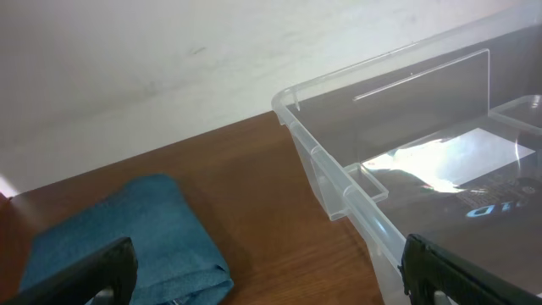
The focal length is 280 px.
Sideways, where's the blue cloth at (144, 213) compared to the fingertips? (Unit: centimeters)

Should be 15.5 cm left.

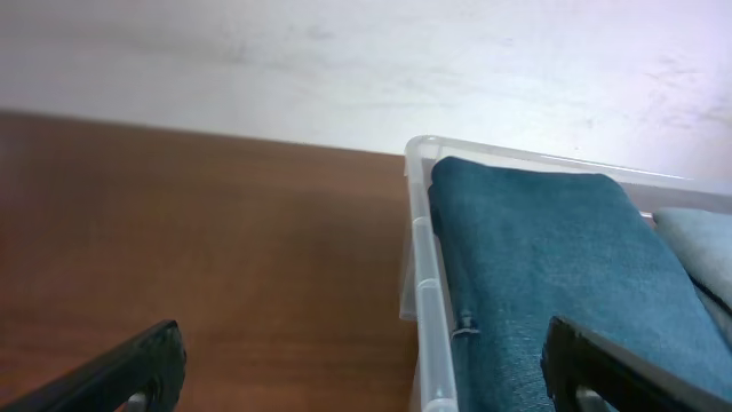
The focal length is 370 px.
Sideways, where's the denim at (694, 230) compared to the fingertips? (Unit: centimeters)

Should be 24.6 cm right.

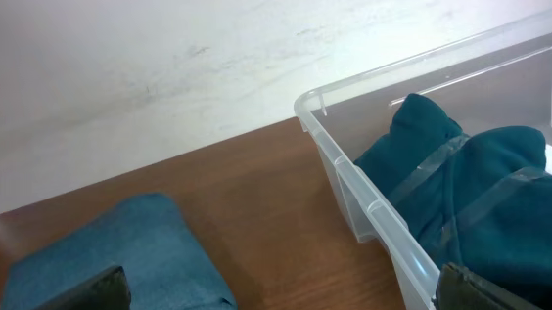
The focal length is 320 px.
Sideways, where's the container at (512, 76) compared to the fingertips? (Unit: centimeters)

Should be 24.4 cm right.

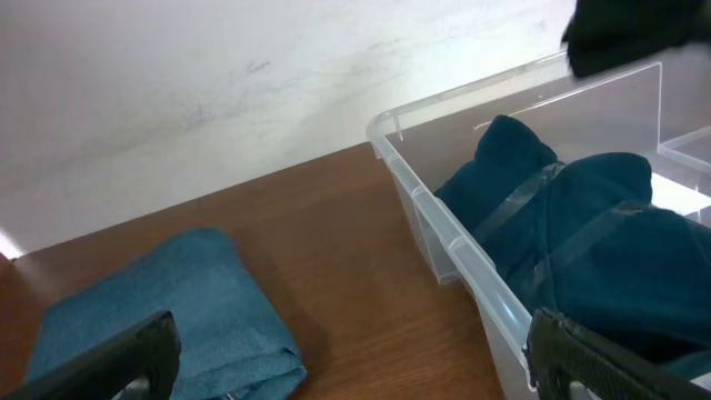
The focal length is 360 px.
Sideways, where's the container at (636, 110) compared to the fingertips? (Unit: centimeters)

Should be 27.8 cm right.

